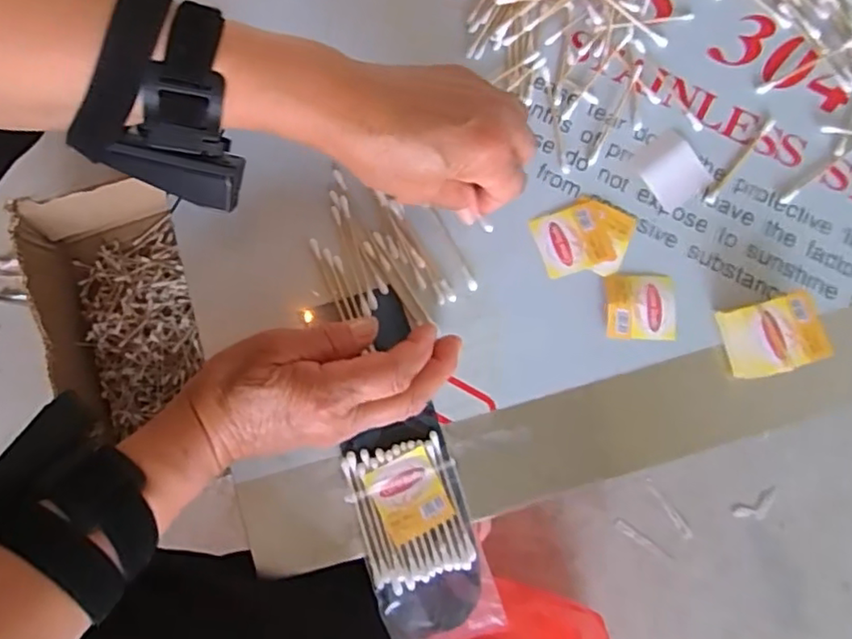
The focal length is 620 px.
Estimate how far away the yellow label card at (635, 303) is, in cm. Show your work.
Edge pixels: (604, 307), (675, 307)
Actual span ~ 4.4 cm
Span in the image = 675 - 604 = 71 px
Distance = focal length * actual span / span in the image = 620 * 4.4 / 71 = 38.4 cm
